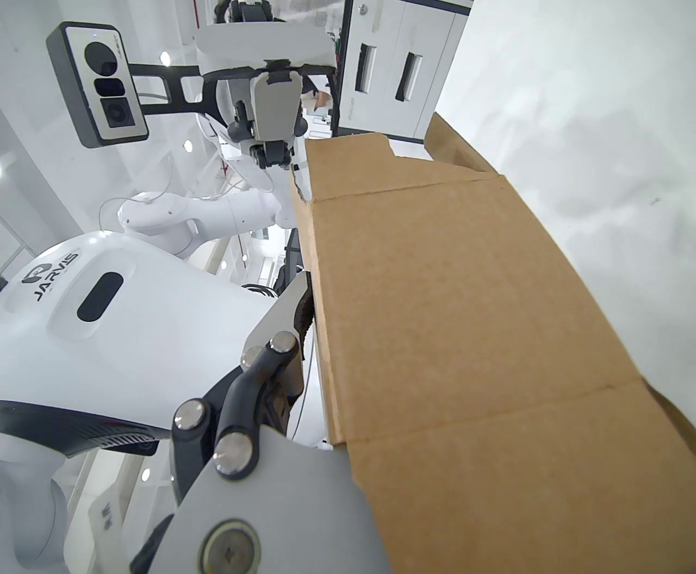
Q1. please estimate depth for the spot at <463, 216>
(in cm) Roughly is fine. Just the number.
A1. 9

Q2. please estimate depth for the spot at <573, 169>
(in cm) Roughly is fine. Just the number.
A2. 22

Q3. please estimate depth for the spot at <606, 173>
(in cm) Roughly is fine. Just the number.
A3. 18

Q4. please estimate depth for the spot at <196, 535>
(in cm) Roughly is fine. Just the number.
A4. 5

